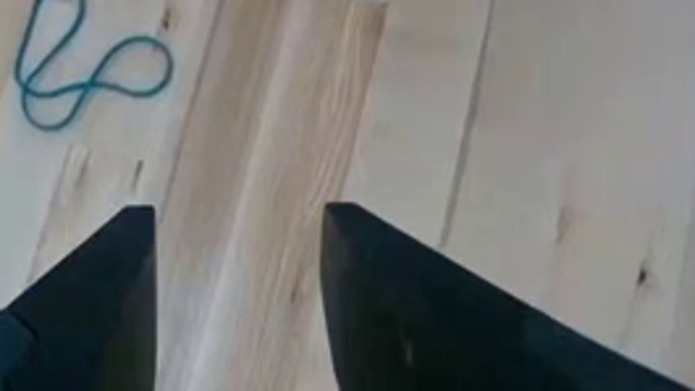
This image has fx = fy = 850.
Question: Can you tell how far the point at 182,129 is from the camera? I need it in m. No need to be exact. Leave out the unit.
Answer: 0.39

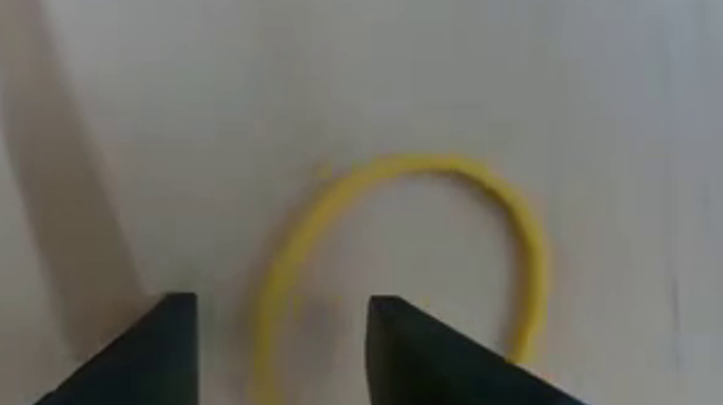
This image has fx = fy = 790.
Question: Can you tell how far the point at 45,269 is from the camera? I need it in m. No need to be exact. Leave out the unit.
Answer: 0.10

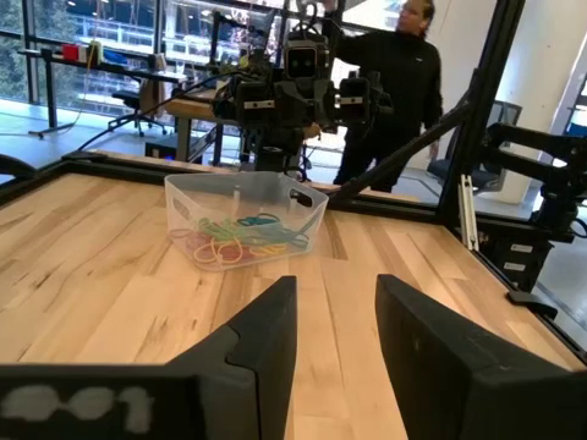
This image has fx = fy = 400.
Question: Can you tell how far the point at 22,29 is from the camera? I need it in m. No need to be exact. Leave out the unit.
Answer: 3.93

